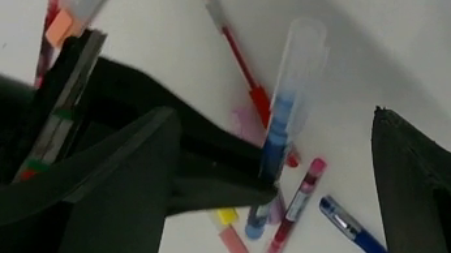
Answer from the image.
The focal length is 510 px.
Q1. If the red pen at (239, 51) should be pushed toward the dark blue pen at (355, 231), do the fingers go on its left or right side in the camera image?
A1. left

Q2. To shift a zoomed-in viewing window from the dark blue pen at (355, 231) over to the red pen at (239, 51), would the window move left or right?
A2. left

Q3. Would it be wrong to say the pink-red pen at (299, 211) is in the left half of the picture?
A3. yes

